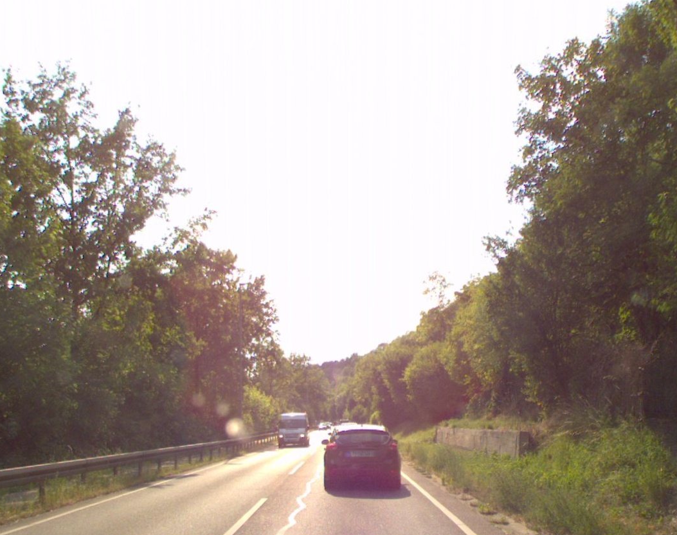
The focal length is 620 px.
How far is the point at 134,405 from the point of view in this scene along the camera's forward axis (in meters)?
30.0

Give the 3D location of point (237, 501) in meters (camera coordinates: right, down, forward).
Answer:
(-1.93, 4.37, 11.26)

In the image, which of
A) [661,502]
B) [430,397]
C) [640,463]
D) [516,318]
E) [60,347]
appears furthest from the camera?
[430,397]

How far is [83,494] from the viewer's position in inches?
492

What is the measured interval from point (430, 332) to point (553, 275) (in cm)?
3674

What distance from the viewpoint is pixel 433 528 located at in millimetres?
8189

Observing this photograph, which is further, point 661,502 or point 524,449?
point 524,449

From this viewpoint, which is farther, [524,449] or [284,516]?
[524,449]

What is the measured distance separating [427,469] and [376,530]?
10786mm

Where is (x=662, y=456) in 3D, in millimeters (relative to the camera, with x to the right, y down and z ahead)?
(5419, 3078, 9974)

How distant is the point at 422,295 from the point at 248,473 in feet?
124

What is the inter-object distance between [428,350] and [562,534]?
40.3 m

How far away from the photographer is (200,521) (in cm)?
910

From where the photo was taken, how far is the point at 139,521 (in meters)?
9.16

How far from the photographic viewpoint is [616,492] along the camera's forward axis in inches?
370

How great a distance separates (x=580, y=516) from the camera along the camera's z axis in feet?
26.6

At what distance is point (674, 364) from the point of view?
12.8m

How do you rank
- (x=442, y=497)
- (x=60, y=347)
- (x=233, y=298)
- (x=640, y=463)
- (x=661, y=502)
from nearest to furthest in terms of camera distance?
(x=661, y=502)
(x=640, y=463)
(x=442, y=497)
(x=60, y=347)
(x=233, y=298)

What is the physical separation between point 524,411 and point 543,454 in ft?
26.7

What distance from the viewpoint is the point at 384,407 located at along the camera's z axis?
61.9m

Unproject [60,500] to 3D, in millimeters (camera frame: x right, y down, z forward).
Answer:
(-5351, 4355, 11325)

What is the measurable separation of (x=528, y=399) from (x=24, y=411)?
52.4 feet

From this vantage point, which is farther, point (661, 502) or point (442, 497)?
point (442, 497)
